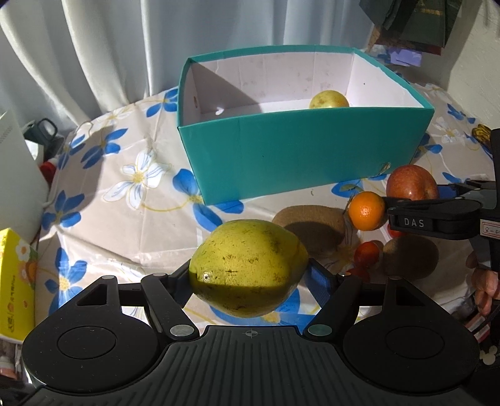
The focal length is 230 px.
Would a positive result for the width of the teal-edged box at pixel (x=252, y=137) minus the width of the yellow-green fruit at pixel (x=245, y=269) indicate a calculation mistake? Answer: no
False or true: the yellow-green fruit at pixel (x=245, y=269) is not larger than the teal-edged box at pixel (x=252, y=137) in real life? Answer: true
